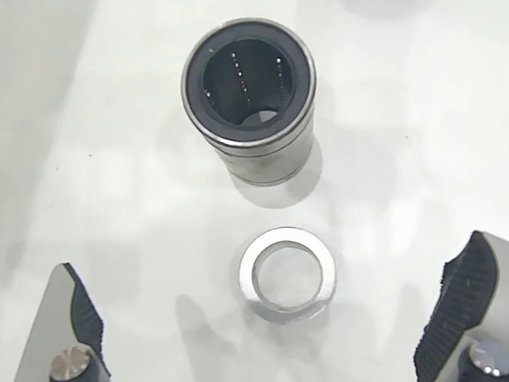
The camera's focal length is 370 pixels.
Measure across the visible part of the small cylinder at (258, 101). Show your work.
Physical span: about 4.9 cm
Endpoints: (183, 101), (314, 101)
Apparent span = 314 - 183 = 131 px
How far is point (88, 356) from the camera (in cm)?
8.2
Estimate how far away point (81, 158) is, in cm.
21.4
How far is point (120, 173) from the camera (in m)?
0.211
